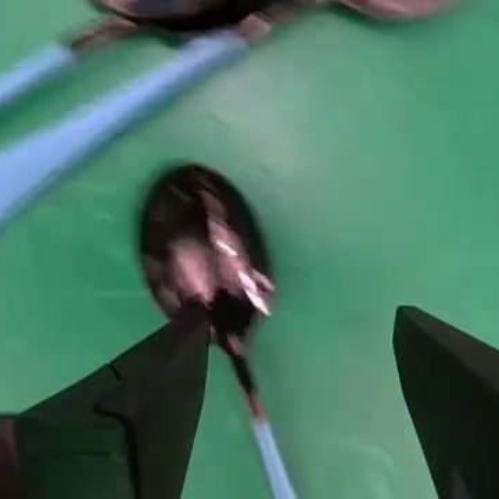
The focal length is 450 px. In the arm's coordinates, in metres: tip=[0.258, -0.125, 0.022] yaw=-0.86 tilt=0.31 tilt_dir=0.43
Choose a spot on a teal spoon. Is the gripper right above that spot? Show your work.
Teal spoon: at (207, 264)
Going straight down, the gripper lands at: (279, 305)
Gap right in the picture ≈ -0.022 m
Gap up in the picture ≈ 0.014 m
Picture right, in the arm's axes = (cos(yaw), sin(yaw)) = (cos(-0.86), sin(-0.86)) = (0.652, -0.758)
Picture up, in the arm's axes = (-sin(yaw), cos(yaw)) = (0.758, 0.652)
Move = gap right × picture right + gap up × picture up = -0.022 × (0.652, -0.758) + 0.014 × (0.758, 0.652) = (-0.004, 0.026) m
Goal = tip + move = (0.258, -0.125) + (-0.004, 0.026) = (0.254, -0.099) m
Length of the move = √((-0.004)² + 0.026²) = 0.026 m
Lined up (within 0.02 m)? 0.026 ≥ 0.02, so no
